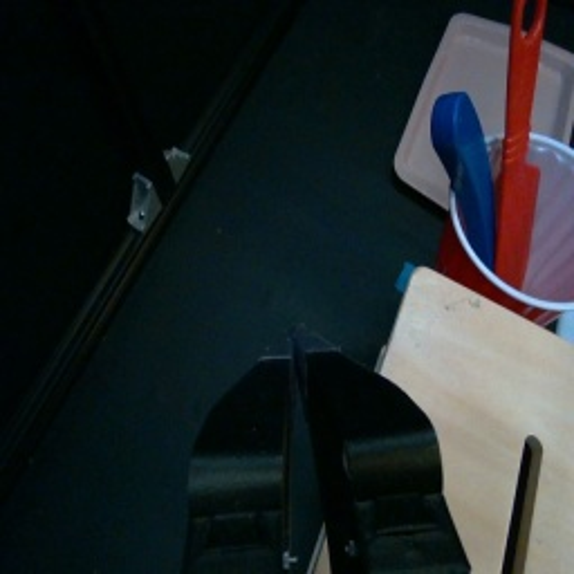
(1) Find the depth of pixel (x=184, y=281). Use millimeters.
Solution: approximately 377 mm
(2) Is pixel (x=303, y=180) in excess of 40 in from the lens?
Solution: nope
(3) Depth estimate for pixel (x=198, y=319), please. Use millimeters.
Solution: approximately 361 mm
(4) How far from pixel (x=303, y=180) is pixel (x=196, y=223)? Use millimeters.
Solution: approximately 131 mm
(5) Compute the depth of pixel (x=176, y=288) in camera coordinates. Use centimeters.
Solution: approximately 37.4 cm
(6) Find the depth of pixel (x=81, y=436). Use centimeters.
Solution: approximately 32.5 cm
